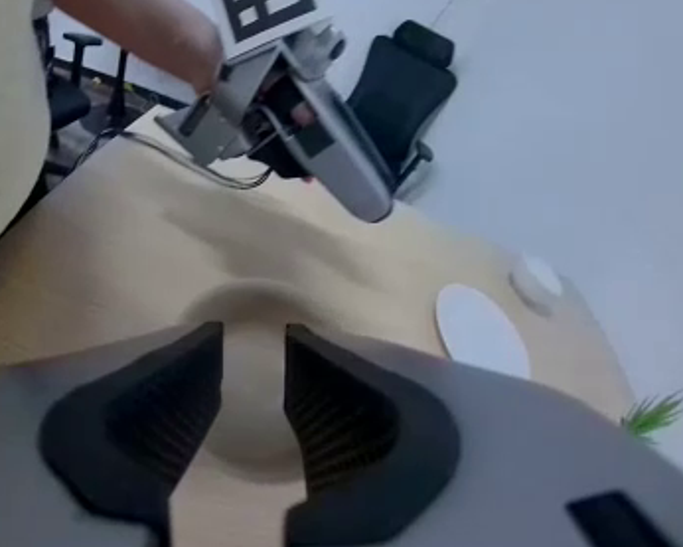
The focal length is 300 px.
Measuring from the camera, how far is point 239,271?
252 millimetres

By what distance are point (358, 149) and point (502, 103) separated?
1.317 metres

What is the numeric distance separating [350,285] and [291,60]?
0.741 feet

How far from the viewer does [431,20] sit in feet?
4.313

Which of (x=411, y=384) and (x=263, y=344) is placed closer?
(x=411, y=384)

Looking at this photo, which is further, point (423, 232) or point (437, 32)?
point (437, 32)

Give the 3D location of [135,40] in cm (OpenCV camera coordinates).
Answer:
(-14.8, -16.8, 13.9)

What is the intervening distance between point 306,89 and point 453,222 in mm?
1273

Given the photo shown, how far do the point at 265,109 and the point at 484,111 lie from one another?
4.607ft

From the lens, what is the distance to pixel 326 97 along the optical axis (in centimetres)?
16.3

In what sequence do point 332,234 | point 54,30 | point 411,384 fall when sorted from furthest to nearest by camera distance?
point 54,30 > point 332,234 > point 411,384

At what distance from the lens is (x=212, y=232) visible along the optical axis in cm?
25.8

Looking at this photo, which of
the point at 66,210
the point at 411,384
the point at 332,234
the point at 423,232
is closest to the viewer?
the point at 411,384

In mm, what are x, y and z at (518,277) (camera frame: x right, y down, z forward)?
(295, 19, 504)

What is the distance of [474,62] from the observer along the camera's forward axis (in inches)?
50.69

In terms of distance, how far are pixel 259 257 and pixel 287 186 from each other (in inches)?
5.38

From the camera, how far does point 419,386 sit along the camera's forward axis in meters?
0.081

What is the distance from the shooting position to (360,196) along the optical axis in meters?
0.182

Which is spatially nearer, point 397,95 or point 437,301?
point 437,301

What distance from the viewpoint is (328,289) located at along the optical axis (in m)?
0.296

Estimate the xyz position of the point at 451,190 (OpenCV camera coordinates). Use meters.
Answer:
(0.514, -0.354, 1.358)

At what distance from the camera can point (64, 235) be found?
0.167 meters

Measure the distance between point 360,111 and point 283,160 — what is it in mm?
1546
